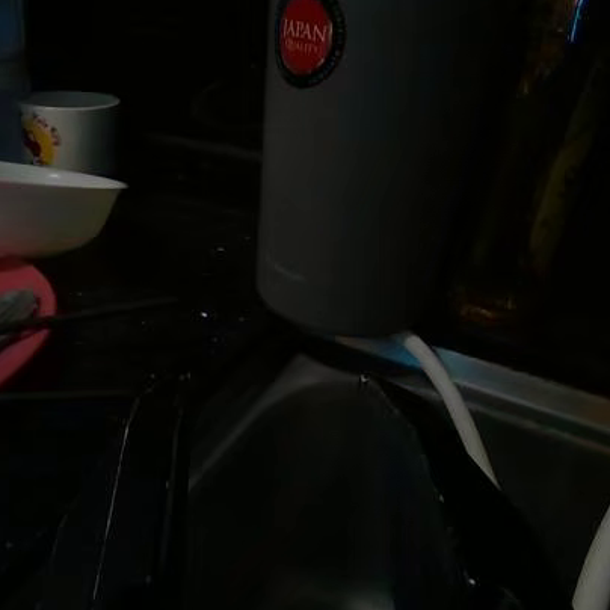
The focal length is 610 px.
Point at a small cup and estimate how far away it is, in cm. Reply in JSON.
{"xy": [68, 129], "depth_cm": 48.4}
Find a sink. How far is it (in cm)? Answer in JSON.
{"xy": [317, 553], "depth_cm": 40.0}
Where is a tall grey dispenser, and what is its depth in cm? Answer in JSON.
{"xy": [378, 129], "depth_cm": 29.1}
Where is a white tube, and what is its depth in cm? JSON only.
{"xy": [462, 411], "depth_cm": 34.0}
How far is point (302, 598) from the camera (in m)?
0.41
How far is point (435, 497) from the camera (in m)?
0.07
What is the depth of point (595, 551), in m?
0.21
